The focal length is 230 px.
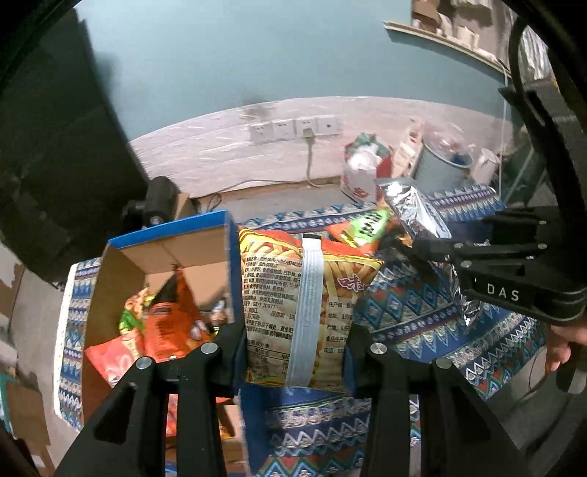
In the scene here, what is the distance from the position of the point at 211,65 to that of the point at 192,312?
0.750 m

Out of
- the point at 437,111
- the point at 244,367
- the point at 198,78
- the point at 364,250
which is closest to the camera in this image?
the point at 244,367

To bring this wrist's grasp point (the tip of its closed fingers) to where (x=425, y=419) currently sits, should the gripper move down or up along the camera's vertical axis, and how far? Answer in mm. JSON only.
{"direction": "down", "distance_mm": 23}

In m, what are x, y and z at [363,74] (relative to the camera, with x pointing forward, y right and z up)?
(0.594, 0.253, 0.613)

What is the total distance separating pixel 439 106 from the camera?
66.8 centimetres

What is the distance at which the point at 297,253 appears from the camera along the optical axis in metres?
0.107

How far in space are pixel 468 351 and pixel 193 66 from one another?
1.003 m

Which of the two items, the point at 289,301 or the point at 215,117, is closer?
the point at 289,301

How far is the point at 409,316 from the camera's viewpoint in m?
0.297

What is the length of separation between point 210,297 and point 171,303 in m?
0.134

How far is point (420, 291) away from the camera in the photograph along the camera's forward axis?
0.319 meters

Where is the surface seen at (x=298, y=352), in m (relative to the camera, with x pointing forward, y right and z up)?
(0.087, 0.003, -0.043)

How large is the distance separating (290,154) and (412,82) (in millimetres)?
601

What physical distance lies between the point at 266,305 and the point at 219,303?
8.50 inches

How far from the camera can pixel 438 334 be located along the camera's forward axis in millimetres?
272

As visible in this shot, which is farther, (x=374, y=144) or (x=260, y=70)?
(x=374, y=144)

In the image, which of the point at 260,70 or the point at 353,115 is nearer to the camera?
the point at 260,70

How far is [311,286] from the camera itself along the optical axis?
0.316 ft

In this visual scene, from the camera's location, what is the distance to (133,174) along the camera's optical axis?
72.3 centimetres

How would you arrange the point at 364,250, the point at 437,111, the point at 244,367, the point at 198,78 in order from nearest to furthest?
the point at 244,367 < the point at 364,250 < the point at 198,78 < the point at 437,111

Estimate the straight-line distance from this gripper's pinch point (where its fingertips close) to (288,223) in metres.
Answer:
0.260

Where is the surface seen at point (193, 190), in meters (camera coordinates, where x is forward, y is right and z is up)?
(0.946, -0.453, 0.265)

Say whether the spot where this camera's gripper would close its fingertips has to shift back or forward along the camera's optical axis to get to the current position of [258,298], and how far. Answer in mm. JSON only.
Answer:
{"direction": "back", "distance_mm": 35}

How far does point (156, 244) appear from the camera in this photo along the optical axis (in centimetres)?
30.4

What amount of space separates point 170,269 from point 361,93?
82.5 centimetres

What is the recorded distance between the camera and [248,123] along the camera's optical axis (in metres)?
0.734

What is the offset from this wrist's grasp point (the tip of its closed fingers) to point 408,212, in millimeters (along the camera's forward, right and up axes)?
(31, 93, 63)
